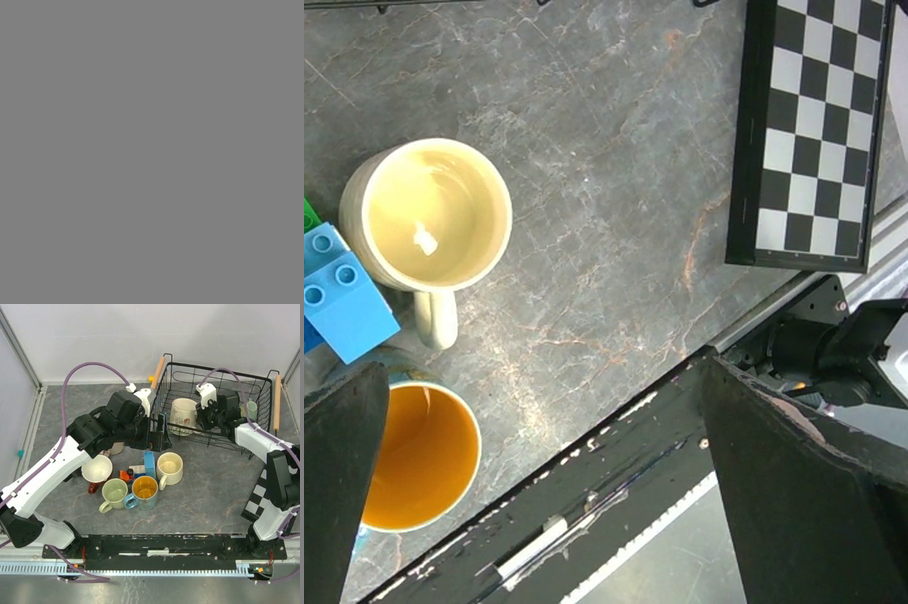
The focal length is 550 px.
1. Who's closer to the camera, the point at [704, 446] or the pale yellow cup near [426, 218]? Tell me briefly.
It's the pale yellow cup near [426, 218].
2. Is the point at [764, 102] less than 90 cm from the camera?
Yes
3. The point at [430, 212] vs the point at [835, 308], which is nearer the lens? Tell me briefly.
the point at [430, 212]
